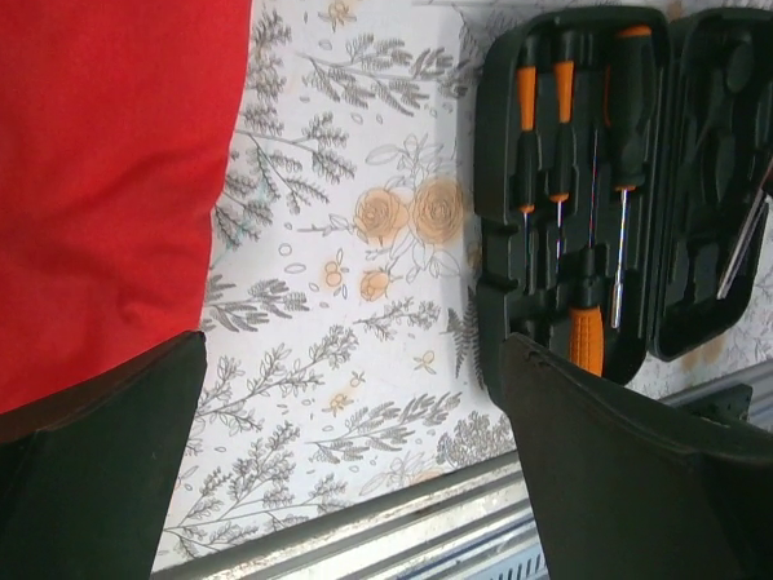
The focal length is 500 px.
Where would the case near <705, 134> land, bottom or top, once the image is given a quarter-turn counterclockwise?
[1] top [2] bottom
[1]

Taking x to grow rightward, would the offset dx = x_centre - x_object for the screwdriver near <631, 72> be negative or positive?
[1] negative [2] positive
[1]

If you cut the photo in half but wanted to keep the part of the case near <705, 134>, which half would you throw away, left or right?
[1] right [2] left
[2]

